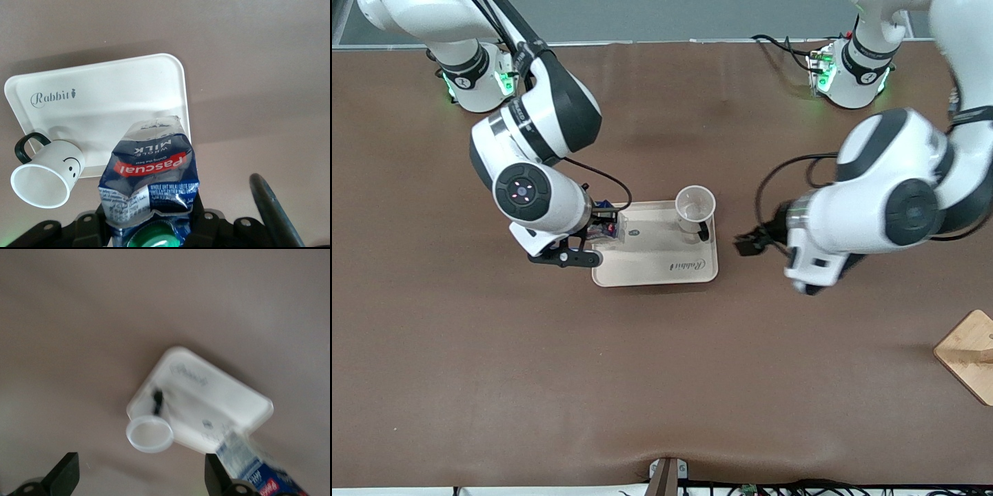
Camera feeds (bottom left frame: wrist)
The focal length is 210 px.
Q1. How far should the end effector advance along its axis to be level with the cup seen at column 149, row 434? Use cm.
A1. 29.0 cm.

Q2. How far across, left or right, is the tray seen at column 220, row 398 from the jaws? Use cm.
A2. 16.3 cm to the right.

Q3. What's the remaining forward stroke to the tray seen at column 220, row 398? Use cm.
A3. 33.9 cm.

